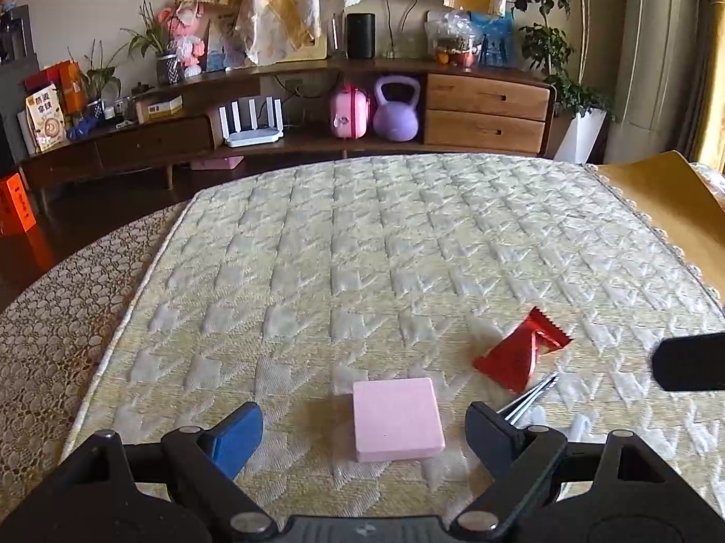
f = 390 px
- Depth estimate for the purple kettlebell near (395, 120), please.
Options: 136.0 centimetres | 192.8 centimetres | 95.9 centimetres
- 136.0 centimetres
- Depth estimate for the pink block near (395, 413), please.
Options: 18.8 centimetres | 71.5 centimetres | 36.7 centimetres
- 18.8 centimetres
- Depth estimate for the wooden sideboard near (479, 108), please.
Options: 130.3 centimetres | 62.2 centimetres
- 130.3 centimetres
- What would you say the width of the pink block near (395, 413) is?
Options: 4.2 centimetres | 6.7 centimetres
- 4.2 centimetres
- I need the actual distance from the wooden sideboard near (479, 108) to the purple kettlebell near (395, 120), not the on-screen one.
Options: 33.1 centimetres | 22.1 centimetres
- 33.1 centimetres
